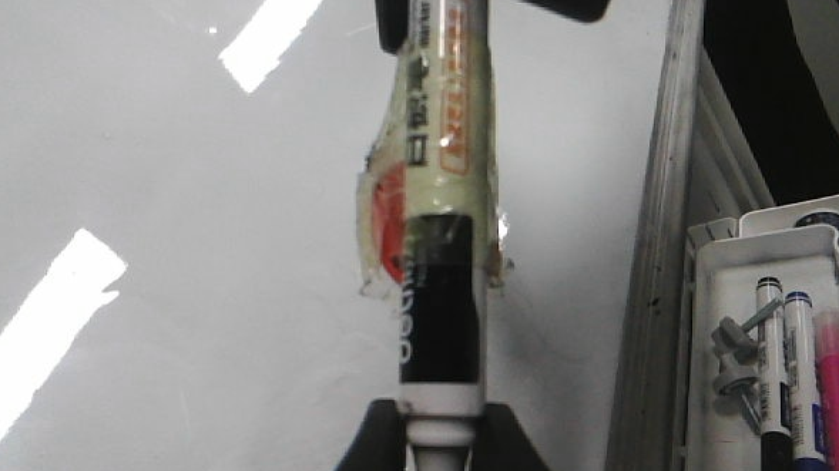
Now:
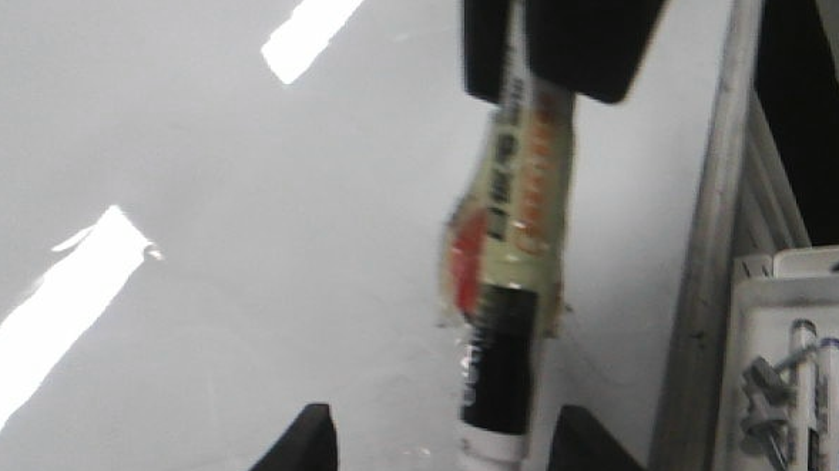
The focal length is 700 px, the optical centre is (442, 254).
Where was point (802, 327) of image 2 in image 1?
[767, 284]
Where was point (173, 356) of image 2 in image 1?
[109, 376]
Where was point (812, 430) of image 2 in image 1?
[783, 384]
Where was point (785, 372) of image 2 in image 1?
[753, 329]
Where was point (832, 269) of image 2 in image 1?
[795, 225]
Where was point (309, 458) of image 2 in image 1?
on the gripper
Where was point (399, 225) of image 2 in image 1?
[342, 219]
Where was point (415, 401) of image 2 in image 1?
[367, 397]
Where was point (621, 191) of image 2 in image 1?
[569, 164]
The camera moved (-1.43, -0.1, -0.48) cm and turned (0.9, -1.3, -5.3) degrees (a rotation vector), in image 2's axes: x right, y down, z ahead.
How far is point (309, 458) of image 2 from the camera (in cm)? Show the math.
Same point in image 1: it moves with the camera, so can't triangulate
Estimated depth ≈ 9.2 cm
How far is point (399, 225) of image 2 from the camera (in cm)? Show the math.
Same point in image 1: (342, 219)
Lens distortion: small
Without the rotation = (342, 219) rotated by (-0.9, 1.3, 5.3) degrees = (361, 222)
Parallax in x = 361 - 399 = -38 px
Pixels from centre = 361 - 442 = -81 px
Depth = (focal length × move right - pixels from centre × move ahead) / parallax = (700 × (-1.43) - (-81) × (-0.48)) / (-38) = (-1001 - 38.88) / (-38) = -1039.88 / (-38) = 27.4 cm
